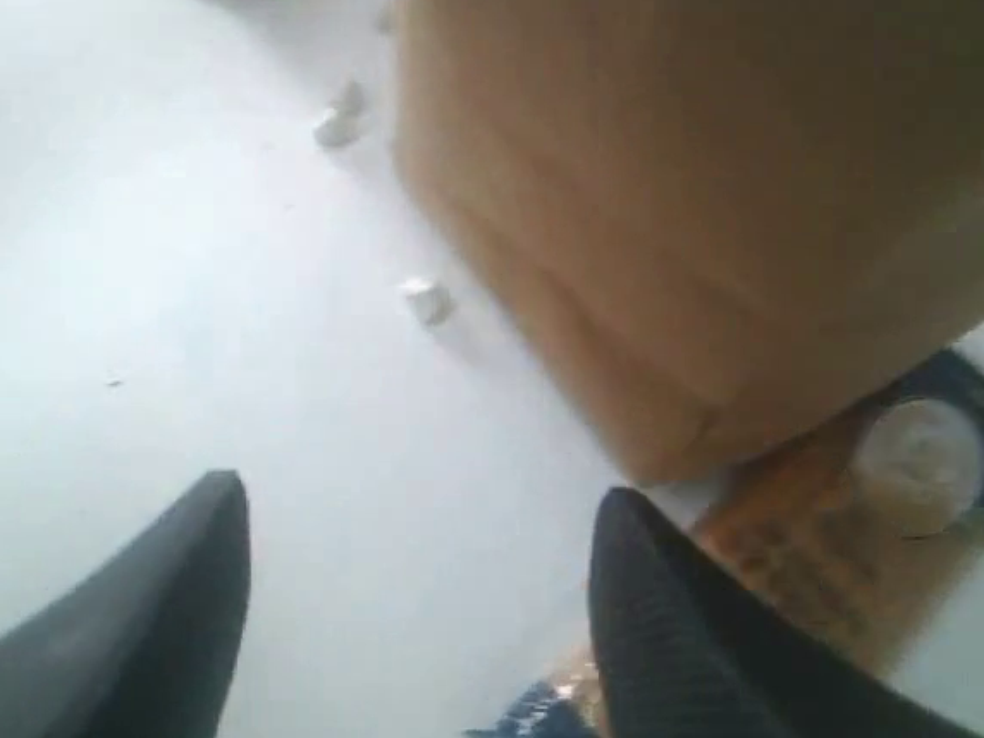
Q: left shift needed to align gripper with the bag at (709, 183)? True or false?
A: False
Q: Please say whether the packet at (812, 527) lies to the right of the robot's hand. True or false?
A: True
